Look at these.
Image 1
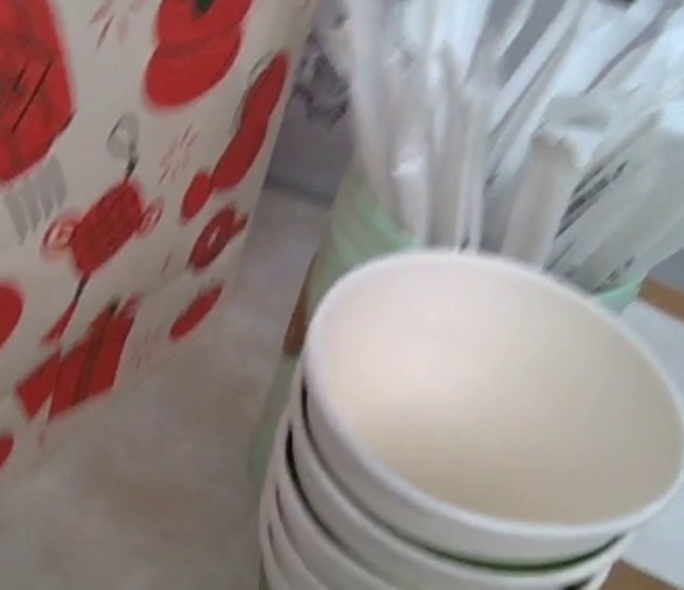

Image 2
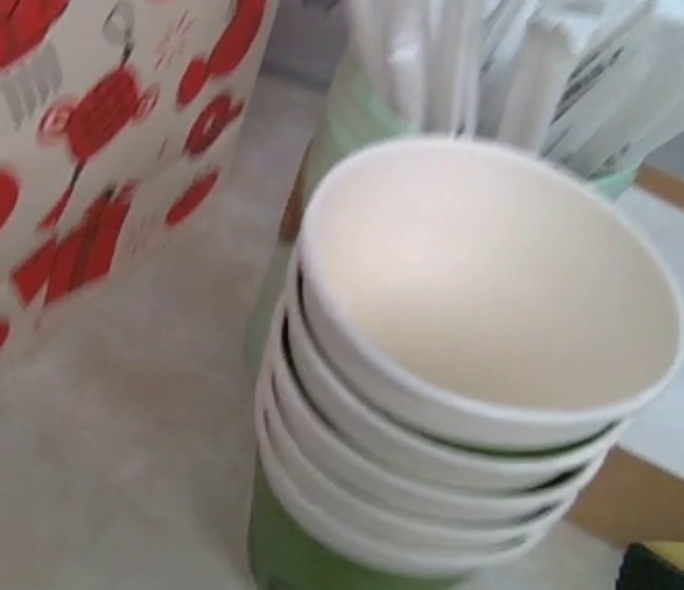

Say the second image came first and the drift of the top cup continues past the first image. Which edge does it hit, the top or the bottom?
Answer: the bottom
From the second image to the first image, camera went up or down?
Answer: up
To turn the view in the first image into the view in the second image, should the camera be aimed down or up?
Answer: down
